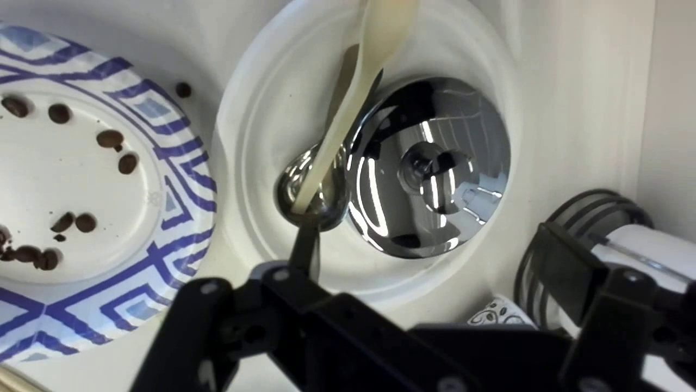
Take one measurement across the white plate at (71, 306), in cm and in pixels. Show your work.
Real span ≈ 13.3 cm
Edge pixels: (108, 57), (108, 341)
Span in the image = 341 - 57 = 284 px
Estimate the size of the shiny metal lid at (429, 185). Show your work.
Real span ≈ 11.9 cm
Edge pixels: (425, 78), (432, 256)
Span in the image = √((432 - 425)² + (256 - 78)²) = 178 px
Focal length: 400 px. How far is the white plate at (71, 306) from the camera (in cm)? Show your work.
Distance from the camera = focal length · real span / span in the image = 400 · 13.3 / 284 = 18.7 cm
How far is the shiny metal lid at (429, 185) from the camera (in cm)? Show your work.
Distance from the camera = focal length · real span / span in the image = 400 · 11.9 / 178 = 26.7 cm
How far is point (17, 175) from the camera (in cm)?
18.9
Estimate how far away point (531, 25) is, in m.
0.292
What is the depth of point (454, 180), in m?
0.270
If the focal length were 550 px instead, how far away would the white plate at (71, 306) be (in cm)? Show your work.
Distance from the camera = focal length · real span / span in the image = 550 · 13.3 / 284 = 25.8 cm
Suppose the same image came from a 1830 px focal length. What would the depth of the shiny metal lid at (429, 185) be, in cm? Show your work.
Distance from the camera = focal length · real span / span in the image = 1830 · 11.9 / 178 = 122.3 cm
